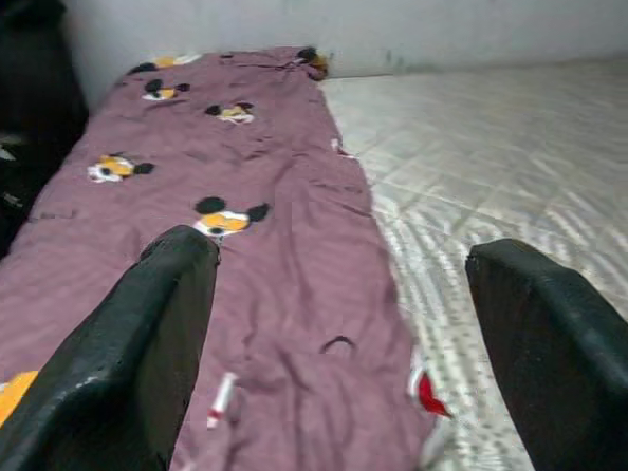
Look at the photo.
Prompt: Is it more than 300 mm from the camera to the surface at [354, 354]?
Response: yep

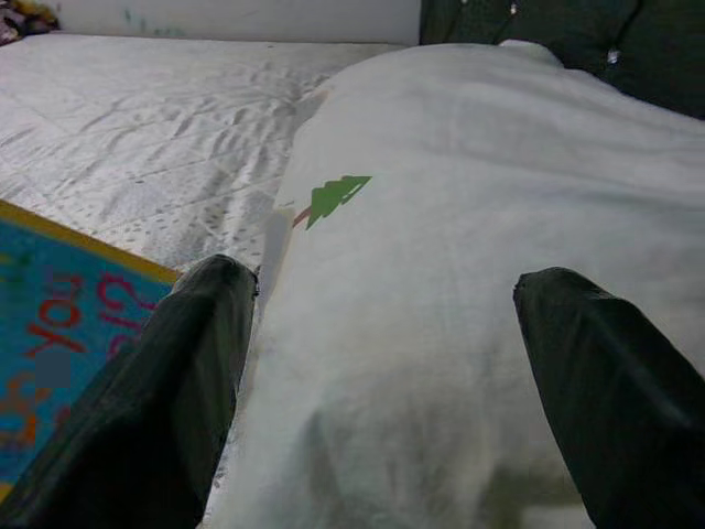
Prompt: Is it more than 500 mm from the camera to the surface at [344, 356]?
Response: nope

